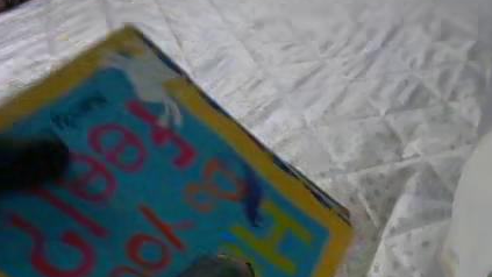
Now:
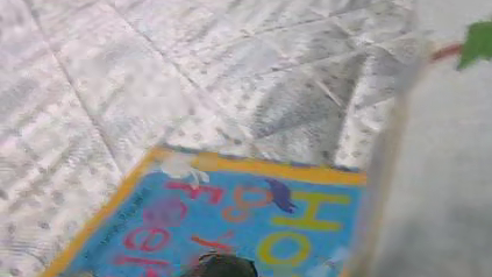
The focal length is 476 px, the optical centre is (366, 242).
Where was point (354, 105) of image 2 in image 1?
[390, 228]
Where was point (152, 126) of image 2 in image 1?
hidden
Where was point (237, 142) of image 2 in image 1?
hidden
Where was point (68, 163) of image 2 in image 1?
hidden
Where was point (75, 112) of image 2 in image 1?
hidden
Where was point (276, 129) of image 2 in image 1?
hidden
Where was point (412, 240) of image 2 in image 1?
out of view
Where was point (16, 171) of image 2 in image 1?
hidden
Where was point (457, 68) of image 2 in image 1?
out of view
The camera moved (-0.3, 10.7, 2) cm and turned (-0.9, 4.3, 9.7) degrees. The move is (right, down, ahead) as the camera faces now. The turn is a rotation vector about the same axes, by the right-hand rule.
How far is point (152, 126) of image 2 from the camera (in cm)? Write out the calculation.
Match in image 1: hidden, so can't triangulate
Depth by eye ≈ 42.0 cm
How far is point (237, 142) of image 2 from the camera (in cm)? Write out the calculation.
Match in image 1: hidden, so can't triangulate
Depth by eye ≈ 39.7 cm
